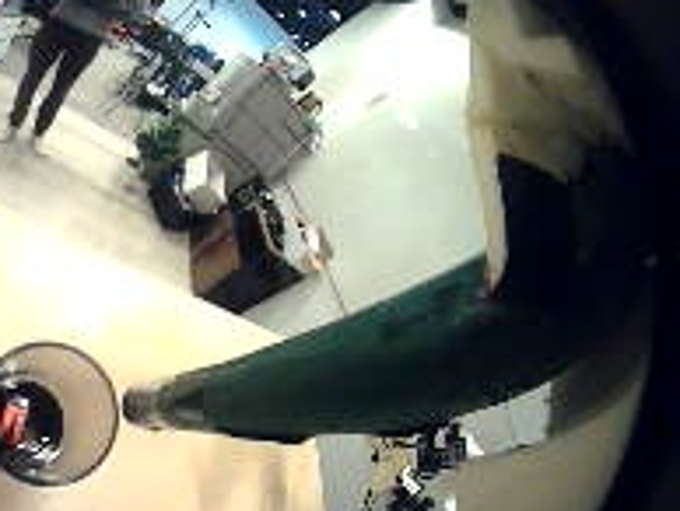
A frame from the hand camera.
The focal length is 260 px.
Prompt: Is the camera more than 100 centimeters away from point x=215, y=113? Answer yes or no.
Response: yes

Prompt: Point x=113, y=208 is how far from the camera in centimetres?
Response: Somewhere near 133 centimeters.

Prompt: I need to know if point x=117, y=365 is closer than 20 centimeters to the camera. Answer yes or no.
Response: no

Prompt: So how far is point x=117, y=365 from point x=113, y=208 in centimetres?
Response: Straight line: 159 centimeters.

